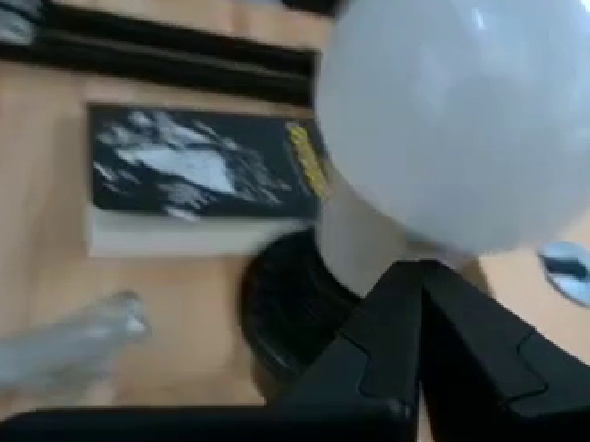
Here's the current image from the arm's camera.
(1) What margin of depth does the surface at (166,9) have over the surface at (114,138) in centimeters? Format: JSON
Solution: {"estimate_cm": 17.4}
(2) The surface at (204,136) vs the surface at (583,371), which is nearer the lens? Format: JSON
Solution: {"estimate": "surface at (583,371)"}
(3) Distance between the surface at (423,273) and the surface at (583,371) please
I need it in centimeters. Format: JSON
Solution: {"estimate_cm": 3.6}
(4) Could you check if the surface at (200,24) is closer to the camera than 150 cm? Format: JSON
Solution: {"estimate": true}
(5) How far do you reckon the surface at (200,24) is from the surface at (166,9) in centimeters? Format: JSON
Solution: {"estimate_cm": 3.7}
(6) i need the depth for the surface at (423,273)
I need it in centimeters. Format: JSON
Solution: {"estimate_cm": 9.6}
